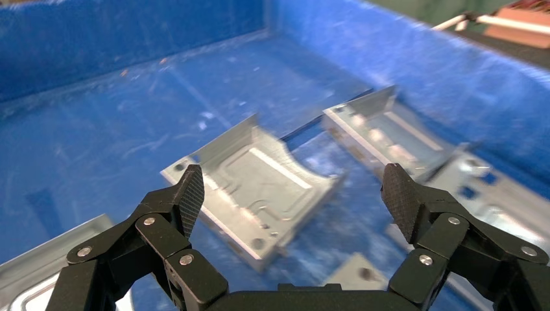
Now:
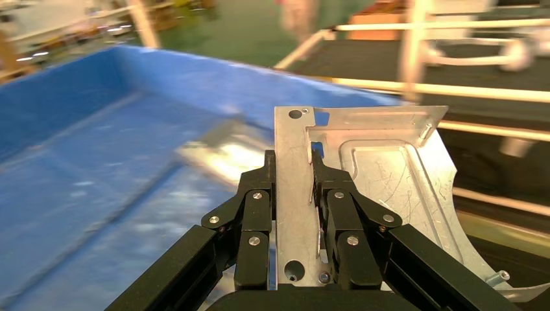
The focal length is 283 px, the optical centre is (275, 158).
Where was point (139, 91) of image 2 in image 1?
[271, 30]
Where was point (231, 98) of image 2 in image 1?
[388, 66]
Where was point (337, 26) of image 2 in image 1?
[477, 16]
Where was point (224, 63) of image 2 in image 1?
[401, 19]
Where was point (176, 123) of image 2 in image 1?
[311, 77]
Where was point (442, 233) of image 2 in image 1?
out of view
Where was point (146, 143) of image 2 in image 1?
[277, 90]
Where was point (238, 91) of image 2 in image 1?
[404, 59]
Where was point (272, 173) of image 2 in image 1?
moved
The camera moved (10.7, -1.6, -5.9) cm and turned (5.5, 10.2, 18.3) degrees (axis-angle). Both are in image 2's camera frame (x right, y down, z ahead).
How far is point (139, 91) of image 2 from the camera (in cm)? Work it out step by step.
Same point in image 1: (271, 30)
Lens distortion: small
With the camera's turn undone = (271, 30) rotated by (-5.5, -10.2, -18.3) degrees = (186, 73)
Shift in x = 186 - 139 = 47 px
Pixels from centre = 186 - 275 = -89 px
Depth = (focal length × move right - pixels from centre × move ahead) / shift = (283 × 10.7 - (-89) × (-5.9)) / 47 = (3028.1 - 525.1) / 47 = 2503 / 47 = 53.3 cm
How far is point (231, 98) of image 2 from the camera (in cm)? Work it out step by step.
Same point in image 1: (388, 66)
Lens distortion: small
With the camera's turn undone = (388, 66) rotated by (-5.5, -10.2, -18.3) degrees = (304, 77)
Shift in x = 304 - 231 = 73 px
Pixels from centre = 304 - 275 = 29 px
Depth = (focal length × move right - pixels from centre × move ahead) / shift = (283 × 10.7 - 29 × (-5.9)) / 73 = (3028.1 - (-171.1)) / 73 = 3199.2 / 73 = 43.8 cm
